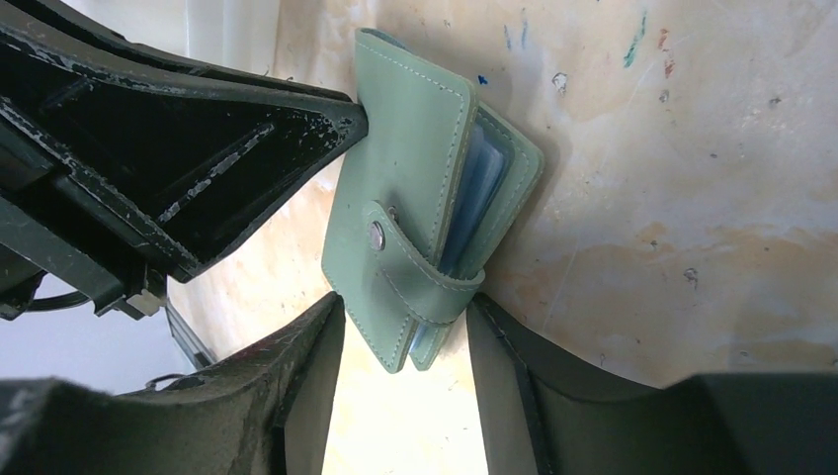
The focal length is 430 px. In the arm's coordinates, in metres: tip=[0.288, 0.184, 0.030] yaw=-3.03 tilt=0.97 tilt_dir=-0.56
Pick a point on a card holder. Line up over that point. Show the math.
Card holder: at (402, 163)
Where the gripper would land: (408, 299)
Error right in the image ≈ -0.003 m
Error up in the image ≈ 0.046 m
Image right, in the arm's axes = (cos(yaw), sin(yaw)) = (cos(-3.03), sin(-3.03)) = (-0.994, -0.111)
Image up, in the arm's axes = (-sin(yaw), cos(yaw)) = (0.111, -0.994)
Move = error right × image right + error up × image up = -0.003 × (-0.994, -0.111) + 0.046 × (0.111, -0.994) = (0.008, -0.045) m
Target = tip + move = (0.288, 0.184) + (0.008, -0.045) = (0.296, 0.139) m
Length of the move = √(0.008² + (-0.045)²) = 0.046 m
Already lined up (within 0.02 m)? 0.046 ≥ 0.02, so no
